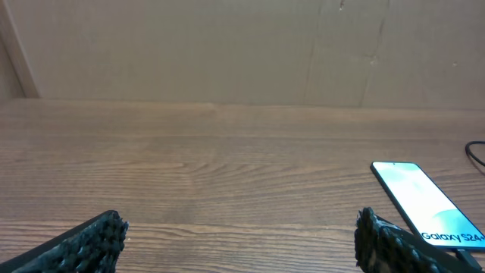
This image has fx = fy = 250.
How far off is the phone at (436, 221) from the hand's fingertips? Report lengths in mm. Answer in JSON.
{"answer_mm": 325}

